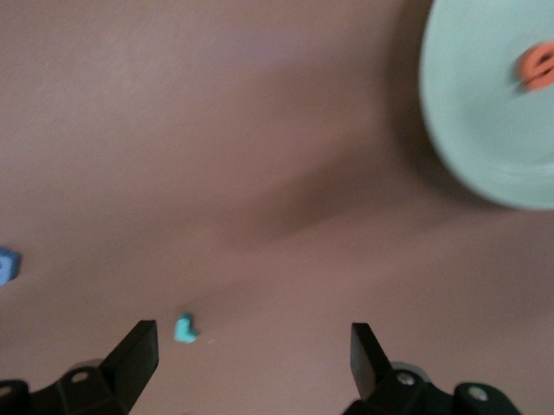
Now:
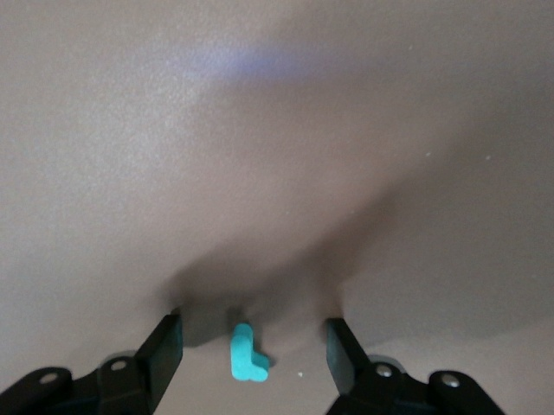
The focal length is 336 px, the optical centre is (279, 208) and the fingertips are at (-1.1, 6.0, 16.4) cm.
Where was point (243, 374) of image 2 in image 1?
[180, 338]
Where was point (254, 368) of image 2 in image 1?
[187, 335]
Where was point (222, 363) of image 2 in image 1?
[168, 331]
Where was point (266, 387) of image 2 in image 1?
[192, 346]
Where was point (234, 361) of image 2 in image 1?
[177, 331]
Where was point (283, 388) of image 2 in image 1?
[202, 347]
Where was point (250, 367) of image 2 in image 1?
[185, 334]
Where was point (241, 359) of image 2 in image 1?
[180, 330]
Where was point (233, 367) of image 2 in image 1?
[174, 334]
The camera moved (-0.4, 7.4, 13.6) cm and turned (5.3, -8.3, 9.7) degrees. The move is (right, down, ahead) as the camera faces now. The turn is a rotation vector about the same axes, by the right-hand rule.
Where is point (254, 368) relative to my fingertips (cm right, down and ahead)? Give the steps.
Same point in image 1: (187, 335)
Lens distortion: small, but the parallax is too slight for a reliable depth
Depth by eye: about 14.5 cm
Right of the camera = (x - centre x) * depth / focal length = (254 - 279) * 14.5 / 336 = -1.1 cm
Down from the camera = (y - centre y) * depth / focal length = (368 - 208) * 14.5 / 336 = 6.9 cm
From the fingertips = (right, down, depth) - fingertips = (-1.1, 6.9, 14.5) - (-1.1, 6.0, 16.4) = (0.0, 0.9, -1.9) cm
Is that point where the fingertips would close? yes
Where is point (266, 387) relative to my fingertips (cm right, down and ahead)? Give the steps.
Same point in image 1: (192, 346)
Lens distortion: small
With the camera's turn undone = (192, 346) rotated by (-5.3, 8.3, -9.7) degrees = (267, 389)
Shift in y = 389 - 387 = 2 px, too small to triangulate
Depth by eye: about 16.1 cm
Right of the camera = (x - centre x) * depth / focal length = (266 - 279) * 16.1 / 336 = -0.6 cm
Down from the camera = (y - centre y) * depth / focal length = (387 - 208) * 16.1 / 336 = 8.6 cm
From the fingertips = (right, down, depth) - fingertips = (-0.6, 8.6, 16.1) - (-1.1, 6.0, 16.4) = (0.5, 2.6, -0.3) cm
Is that point where the fingertips would close? no
